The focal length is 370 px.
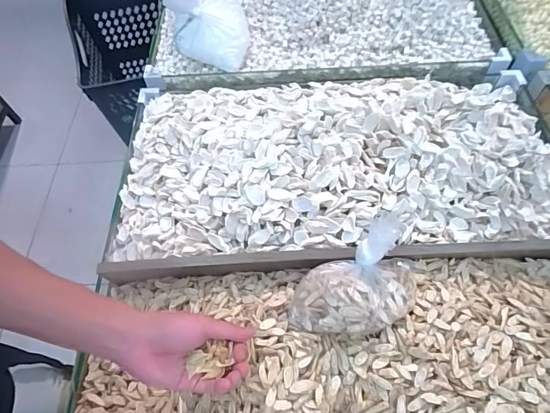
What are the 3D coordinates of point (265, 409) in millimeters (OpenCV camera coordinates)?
(-10, 215, 387)

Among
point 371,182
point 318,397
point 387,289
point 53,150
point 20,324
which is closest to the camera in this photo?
point 20,324

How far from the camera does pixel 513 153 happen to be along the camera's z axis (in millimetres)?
557

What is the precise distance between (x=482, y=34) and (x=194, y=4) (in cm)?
63.5

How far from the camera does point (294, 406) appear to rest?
1.292 feet

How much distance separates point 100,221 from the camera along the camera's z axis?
5.627 feet

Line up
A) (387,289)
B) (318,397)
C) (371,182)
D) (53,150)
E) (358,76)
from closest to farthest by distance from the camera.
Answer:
(318,397)
(387,289)
(371,182)
(358,76)
(53,150)

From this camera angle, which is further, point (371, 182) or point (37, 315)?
point (371, 182)

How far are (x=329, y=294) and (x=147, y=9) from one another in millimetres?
1439

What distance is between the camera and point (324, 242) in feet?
1.70

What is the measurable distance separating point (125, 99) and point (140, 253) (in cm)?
94.1

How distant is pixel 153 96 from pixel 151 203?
0.850ft

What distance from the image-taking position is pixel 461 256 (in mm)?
515

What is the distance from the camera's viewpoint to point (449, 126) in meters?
0.61

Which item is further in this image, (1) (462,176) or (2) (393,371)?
(1) (462,176)

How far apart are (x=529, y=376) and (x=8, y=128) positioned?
7.051 ft

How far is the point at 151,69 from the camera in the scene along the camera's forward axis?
2.577 feet

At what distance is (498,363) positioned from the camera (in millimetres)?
410

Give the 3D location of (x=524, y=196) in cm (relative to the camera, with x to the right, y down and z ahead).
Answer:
(39.2, -1.6, 57.2)

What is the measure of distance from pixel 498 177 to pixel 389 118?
183mm

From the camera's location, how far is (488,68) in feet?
2.44

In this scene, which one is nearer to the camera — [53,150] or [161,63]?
[161,63]

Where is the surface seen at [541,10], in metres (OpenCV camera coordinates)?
(0.616, -0.451, 0.842)
